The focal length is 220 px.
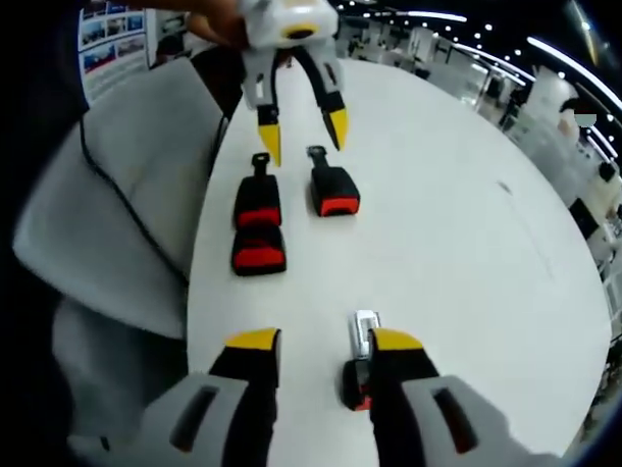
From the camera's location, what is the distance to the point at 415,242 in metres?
0.239

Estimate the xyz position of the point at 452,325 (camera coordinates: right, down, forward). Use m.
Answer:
(0.149, 0.097, 0.177)

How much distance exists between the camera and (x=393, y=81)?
2.685 ft

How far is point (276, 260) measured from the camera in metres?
0.191

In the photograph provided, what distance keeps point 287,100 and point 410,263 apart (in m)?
0.504

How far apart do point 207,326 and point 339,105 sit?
0.247 metres

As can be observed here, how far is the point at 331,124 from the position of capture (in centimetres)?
19.8

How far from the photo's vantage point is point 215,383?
5.5 cm

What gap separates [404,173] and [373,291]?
8.40 inches

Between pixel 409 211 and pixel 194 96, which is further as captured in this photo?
pixel 194 96

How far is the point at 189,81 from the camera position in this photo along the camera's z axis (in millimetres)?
276

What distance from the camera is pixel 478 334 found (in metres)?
0.168

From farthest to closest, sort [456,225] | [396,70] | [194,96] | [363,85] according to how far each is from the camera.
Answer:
[396,70] → [363,85] → [194,96] → [456,225]

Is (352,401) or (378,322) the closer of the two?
(352,401)

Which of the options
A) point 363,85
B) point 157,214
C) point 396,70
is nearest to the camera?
point 157,214

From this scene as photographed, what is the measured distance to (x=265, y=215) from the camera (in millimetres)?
218

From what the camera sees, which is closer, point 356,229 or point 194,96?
point 356,229

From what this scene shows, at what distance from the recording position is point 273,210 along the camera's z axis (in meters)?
0.217

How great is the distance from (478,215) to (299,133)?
35.3cm

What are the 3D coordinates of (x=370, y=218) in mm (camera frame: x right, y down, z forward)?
(73, -18, 256)

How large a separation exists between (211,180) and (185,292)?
0.163 metres

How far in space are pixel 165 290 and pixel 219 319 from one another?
6.6cm

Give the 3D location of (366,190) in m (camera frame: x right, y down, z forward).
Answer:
(0.076, -0.060, 0.287)
